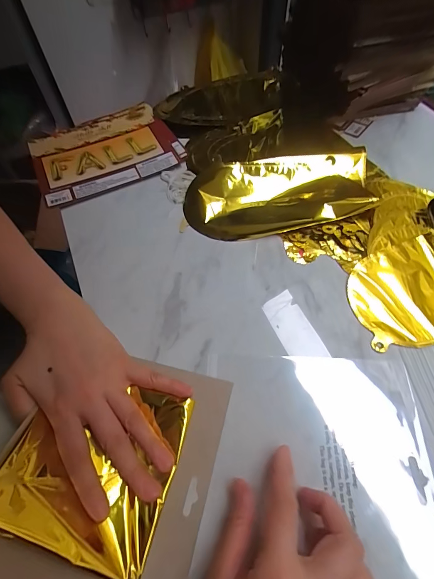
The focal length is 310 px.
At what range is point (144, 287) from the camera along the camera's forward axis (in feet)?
1.16

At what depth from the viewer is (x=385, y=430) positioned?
0.27m

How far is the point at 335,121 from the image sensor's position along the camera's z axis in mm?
489

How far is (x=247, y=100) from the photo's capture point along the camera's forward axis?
0.57 metres

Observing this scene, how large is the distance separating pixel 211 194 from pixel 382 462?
0.34 m

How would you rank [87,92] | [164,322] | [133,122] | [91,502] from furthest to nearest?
[87,92] → [133,122] → [164,322] → [91,502]

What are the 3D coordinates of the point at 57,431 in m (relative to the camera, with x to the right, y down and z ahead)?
(-0.129, 0.114, 0.250)

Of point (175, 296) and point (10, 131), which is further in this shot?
point (10, 131)

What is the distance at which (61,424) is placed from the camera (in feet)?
0.83

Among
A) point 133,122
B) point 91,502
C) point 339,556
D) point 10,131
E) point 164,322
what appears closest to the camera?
point 339,556

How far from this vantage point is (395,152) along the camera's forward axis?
46.8cm

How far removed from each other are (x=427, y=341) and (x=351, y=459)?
0.463ft

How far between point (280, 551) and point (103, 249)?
0.34 meters

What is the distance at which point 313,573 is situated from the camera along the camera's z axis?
18.7 cm

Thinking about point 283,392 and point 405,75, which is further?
point 405,75

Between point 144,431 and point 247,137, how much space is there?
0.43m

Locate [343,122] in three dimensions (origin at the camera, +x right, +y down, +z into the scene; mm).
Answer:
(202, -267, 494)

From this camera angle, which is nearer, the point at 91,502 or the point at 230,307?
the point at 91,502

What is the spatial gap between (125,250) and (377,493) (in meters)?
0.35

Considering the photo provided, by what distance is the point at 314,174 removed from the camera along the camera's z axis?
42.1 centimetres

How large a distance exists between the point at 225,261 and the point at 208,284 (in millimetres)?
37

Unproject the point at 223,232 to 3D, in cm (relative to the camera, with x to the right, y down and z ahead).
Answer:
(0.8, -7.1, 38.9)

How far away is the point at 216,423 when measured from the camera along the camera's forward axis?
28.4 cm
